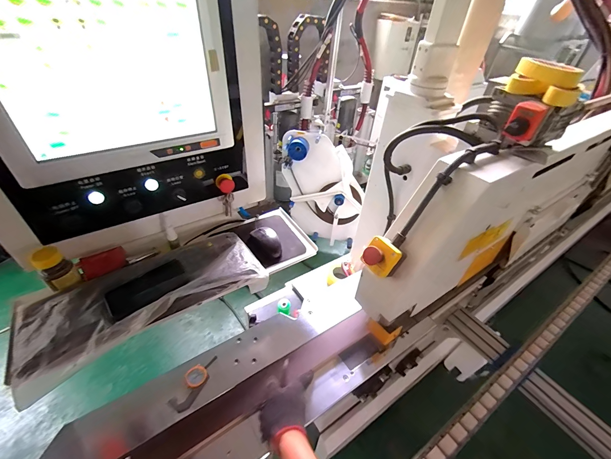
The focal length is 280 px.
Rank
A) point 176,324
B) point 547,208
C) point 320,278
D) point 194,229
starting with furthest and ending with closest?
point 176,324 → point 320,278 → point 547,208 → point 194,229

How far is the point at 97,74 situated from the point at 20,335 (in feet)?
1.618

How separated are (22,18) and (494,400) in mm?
1129

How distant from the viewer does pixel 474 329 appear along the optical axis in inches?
37.37

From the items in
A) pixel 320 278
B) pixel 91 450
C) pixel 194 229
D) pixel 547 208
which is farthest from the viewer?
pixel 320 278

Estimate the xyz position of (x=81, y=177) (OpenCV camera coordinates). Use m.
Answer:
(-0.445, -0.102, 0.564)

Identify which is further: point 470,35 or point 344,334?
point 470,35

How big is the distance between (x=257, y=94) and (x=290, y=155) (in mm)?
1186

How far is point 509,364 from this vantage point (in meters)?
0.740

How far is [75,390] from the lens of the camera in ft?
4.515

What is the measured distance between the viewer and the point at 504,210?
68.3 centimetres

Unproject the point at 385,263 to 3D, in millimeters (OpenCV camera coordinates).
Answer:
(166, 70, 591)

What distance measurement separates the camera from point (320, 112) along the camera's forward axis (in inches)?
93.10

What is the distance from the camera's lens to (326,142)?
1.768 m

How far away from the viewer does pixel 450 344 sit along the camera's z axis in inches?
43.77

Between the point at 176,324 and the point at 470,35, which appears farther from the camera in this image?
the point at 176,324

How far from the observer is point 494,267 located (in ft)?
3.183

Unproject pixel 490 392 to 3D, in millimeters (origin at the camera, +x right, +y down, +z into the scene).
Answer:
(439, 385, 675)

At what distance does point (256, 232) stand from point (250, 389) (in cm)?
36.5

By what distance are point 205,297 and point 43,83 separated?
47.5cm

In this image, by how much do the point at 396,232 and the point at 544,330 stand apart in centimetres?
58.5

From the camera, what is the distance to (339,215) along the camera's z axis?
6.873 feet
